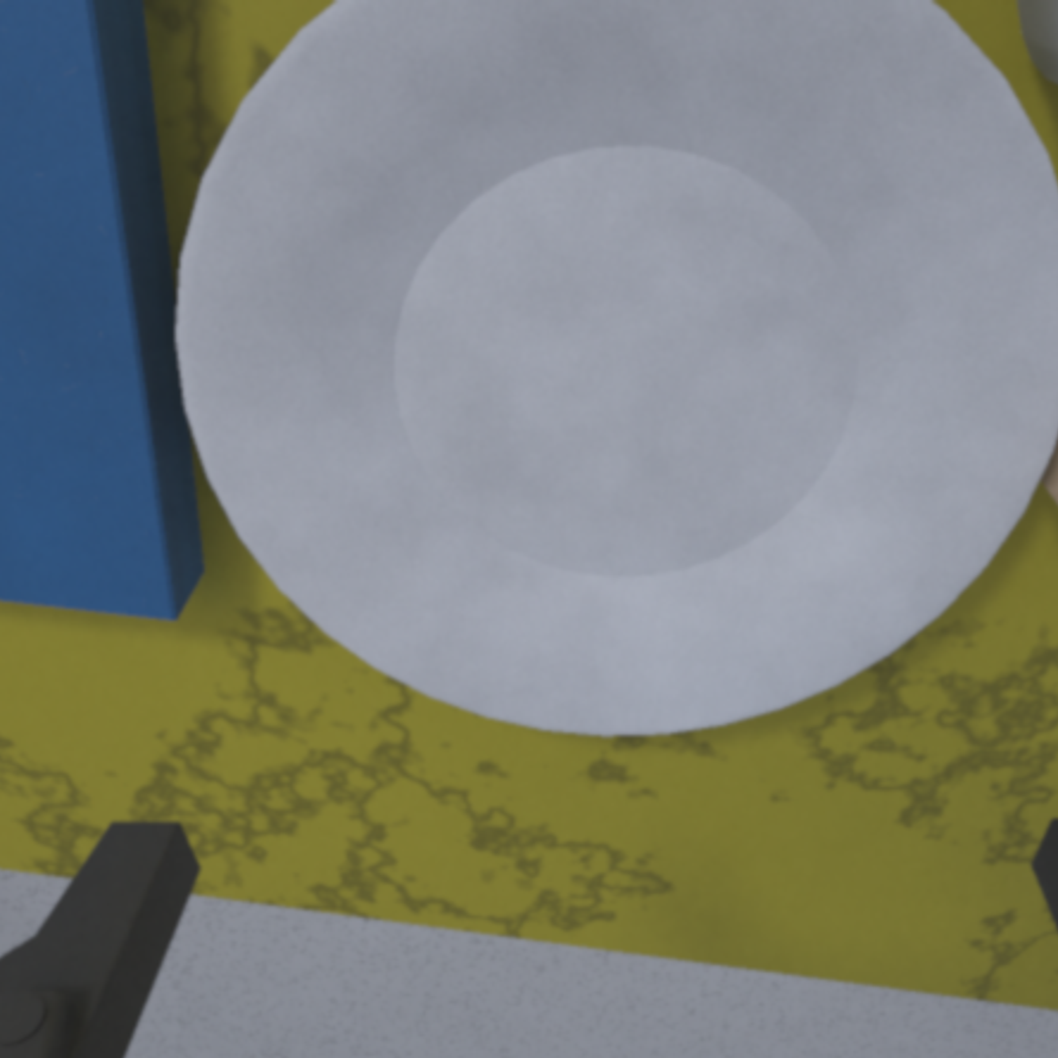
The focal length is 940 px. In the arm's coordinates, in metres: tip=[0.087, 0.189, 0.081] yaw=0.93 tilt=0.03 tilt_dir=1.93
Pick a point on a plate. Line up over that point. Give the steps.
Plate: at (626, 343)
Where the gripper would land: (605, 379)
Offset right in the picture ≈ 0.004 m
Offset up in the picture ≈ 0.009 m
Picture right, in the arm's axes = (cos(yaw), sin(yaw)) = (cos(0.93), sin(0.93)) = (0.598, 0.802)
Picture up, in the arm's axes = (-sin(yaw), cos(yaw)) = (-0.802, 0.598)
Move = offset right × picture right + offset up × picture up = 0.004 × (0.598, 0.802) + 0.009 × (-0.802, 0.598) = (-0.005, 0.009) m
Target = tip + move = (0.087, 0.189) + (-0.005, 0.009) = (0.082, 0.198) m
Length of the move = √((-0.005)² + 0.009²) = 0.010 m
Already lined up (within 0.02 m)? 0.010 < 0.02, so yes
